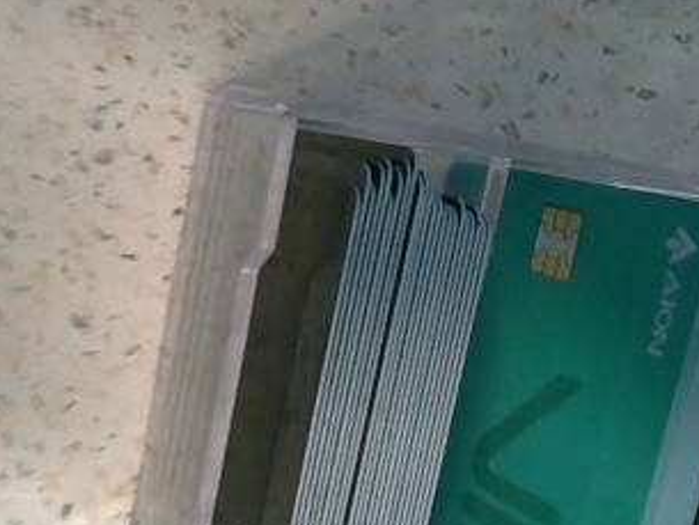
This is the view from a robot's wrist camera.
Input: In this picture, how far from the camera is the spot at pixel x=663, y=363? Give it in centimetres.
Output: around 12.7 centimetres
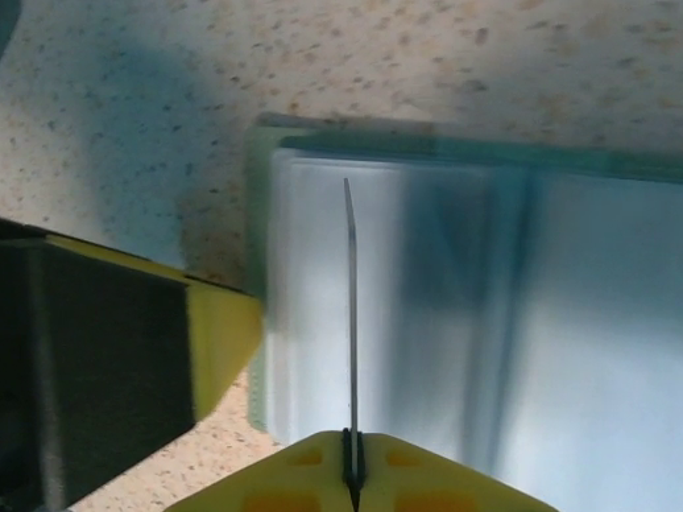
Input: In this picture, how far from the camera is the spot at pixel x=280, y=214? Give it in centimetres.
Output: around 16.5 centimetres
